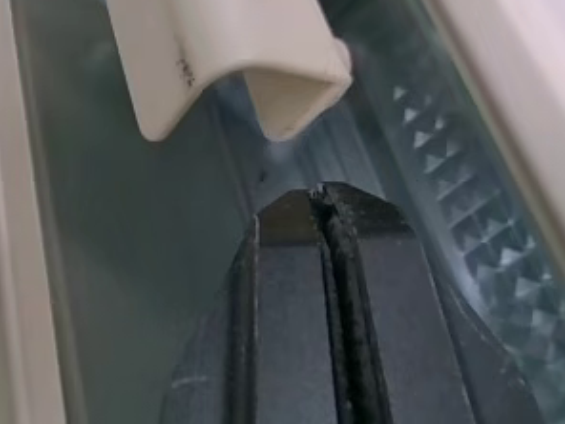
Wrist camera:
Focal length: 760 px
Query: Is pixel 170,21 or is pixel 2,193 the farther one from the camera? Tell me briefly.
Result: Pixel 2,193.
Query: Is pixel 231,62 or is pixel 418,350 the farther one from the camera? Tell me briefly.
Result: Pixel 231,62.
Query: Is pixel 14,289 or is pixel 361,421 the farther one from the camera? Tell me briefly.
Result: Pixel 14,289.
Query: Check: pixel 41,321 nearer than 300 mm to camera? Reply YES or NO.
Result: YES
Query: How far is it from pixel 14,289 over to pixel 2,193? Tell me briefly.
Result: Around 33 mm, point to point.
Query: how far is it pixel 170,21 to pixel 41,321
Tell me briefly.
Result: The distance is about 121 mm.
